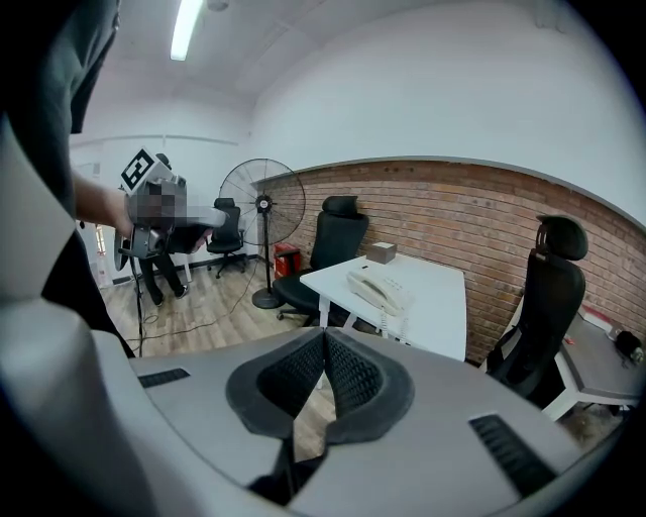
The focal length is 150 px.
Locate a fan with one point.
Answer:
(263, 202)

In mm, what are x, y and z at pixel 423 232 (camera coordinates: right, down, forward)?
(696, -152, 958)

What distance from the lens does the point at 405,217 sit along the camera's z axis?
1.030 metres

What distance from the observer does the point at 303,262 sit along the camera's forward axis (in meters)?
1.923

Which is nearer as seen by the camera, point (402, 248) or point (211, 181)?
point (402, 248)

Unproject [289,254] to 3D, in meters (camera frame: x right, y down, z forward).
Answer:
(-0.300, 0.004, 1.293)

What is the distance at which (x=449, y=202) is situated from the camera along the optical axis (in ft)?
2.633

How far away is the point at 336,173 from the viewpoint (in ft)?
4.506

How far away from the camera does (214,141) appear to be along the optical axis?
190.0 cm

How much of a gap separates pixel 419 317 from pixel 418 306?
67mm

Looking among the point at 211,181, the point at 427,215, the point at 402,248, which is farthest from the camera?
the point at 211,181

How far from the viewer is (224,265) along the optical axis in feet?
7.165

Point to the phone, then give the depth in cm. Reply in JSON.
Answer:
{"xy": [375, 289], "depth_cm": 45.9}

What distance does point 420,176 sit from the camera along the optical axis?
89.6 cm

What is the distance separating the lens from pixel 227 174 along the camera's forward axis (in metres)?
2.241

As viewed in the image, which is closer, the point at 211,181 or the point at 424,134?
the point at 424,134

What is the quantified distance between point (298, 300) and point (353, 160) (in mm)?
1142

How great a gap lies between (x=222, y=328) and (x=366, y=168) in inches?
74.26

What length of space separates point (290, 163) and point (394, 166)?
1187 millimetres
